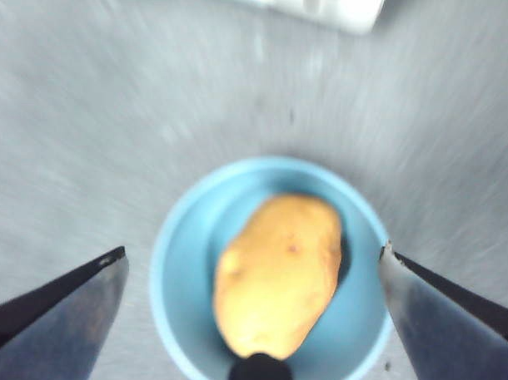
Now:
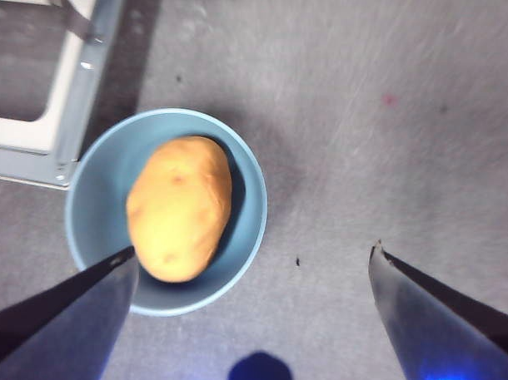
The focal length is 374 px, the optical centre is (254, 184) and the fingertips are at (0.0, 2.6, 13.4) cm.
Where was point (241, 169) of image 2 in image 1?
[354, 245]
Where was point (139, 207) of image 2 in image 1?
[240, 269]
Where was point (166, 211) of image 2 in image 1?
[273, 284]
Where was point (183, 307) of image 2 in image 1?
out of view
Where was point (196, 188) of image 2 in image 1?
[312, 266]
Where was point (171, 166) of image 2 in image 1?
[287, 232]
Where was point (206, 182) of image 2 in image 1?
[324, 261]
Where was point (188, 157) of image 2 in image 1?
[308, 226]
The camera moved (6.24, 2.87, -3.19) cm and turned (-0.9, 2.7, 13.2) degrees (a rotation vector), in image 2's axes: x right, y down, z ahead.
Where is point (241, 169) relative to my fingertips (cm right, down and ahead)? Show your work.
Same point in image 1: (354, 245)
Lens distortion: small
Without the rotation = (354, 245) rotated by (0.9, -2.7, -13.2) degrees = (346, 216)
Shift in x = 346 - 241 = 105 px
Pixels from centre = 346 - 254 = 92 px
Depth = (focal length * move right - pixels from centre * move ahead) / shift = (374 * 6.24 - 92 * (-3.19)) / 105 = (2333.76 - (-293.48)) / 105 = 2627.24 / 105 = 25.0 cm
Right of the camera = (x - centre x) * depth / focal length = (241 - 254) * 25.0 / 374 = -0.9 cm
Down from the camera = (y - centre y) * depth / focal length = (169 - 184) * 25.0 / 374 = -1.0 cm
From the fingertips = (right, down, depth) - fingertips = (-0.9, -1.0, 25.0) - (0.0, 2.6, 13.4) = (-0.9, -3.6, 11.6) cm
Would the fingertips close on that exact spot? no
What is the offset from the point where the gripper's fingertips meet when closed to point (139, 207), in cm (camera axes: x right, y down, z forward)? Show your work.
Same point in image 1: (240, 269)
Lens distortion: small
Without the rotation = (240, 269) rotated by (0.9, -2.7, -13.2) degrees = (242, 266)
Shift in x = 242 - 139 = 103 px
Pixels from centre = 242 - 254 = -12 px
Depth = (focal length * move right - pixels from centre * move ahead) / shift = (374 * 6.24 - (-12) * (-3.19)) / 103 = (2333.76 - 38.28) / 103 = 2295.48 / 103 = 22.3 cm
Right of the camera = (x - centre x) * depth / focal length = (139 - 254) * 22.3 / 374 = -6.9 cm
Down from the camera = (y - centre y) * depth / focal length = (207 - 184) * 22.3 / 374 = 1.4 cm
From the fingertips = (right, down, depth) - fingertips = (-6.9, 1.4, 22.3) - (0.0, 2.6, 13.4) = (-6.9, -1.2, 8.9) cm
Would the fingertips close on that exact spot? no
